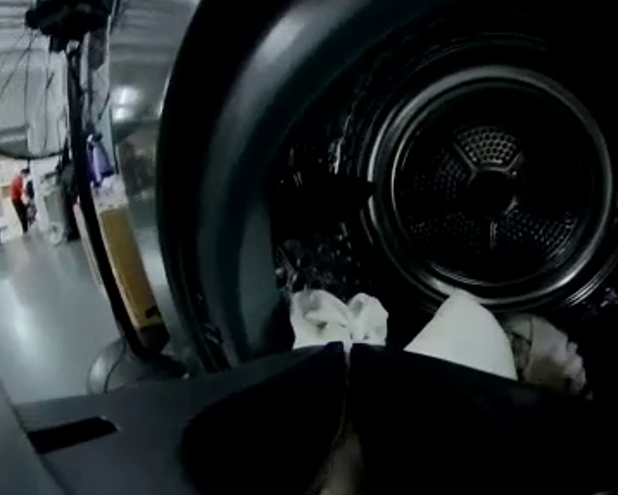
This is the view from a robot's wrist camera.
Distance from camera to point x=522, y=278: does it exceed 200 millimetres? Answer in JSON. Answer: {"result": true}
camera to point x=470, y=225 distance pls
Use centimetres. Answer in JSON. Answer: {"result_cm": 45.6}
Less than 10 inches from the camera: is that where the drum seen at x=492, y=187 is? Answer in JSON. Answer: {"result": false}
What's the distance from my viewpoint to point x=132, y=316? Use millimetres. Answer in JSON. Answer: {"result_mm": 951}
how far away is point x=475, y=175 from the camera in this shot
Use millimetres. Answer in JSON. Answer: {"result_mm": 420}
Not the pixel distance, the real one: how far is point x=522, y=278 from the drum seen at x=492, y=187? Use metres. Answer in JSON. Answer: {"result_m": 0.197}
